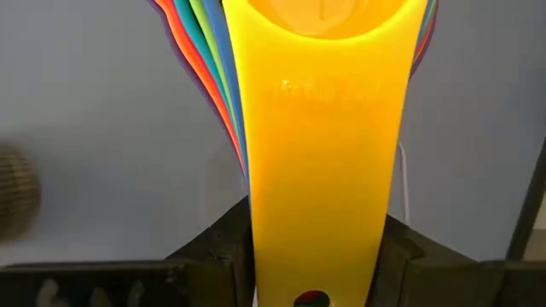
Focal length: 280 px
(1) Work out how far the point at 45,101 is from the yellow handle at pixel 316,170.
a: 3590 mm
b: 1704 mm
c: 384 mm
d: 809 mm
Solution: c
(2) Tell me the distance between the point at 66,188 and the point at 409,92.
a: 238 mm
b: 81 mm
c: 139 mm
d: 407 mm
Solution: d
(3) Distance between the point at 532,230 and the point at 319,131 please
a: 189 mm
b: 363 mm
c: 98 mm
Solution: b
(4) Estimate how far from the lens the yellow handle at pixel 316,170 is.
a: 62 mm
b: 14 mm
c: 23 mm
d: 38 mm
Solution: a
(5) Range to the point at 409,92?
a: 160 mm
b: 297 mm
Solution: b
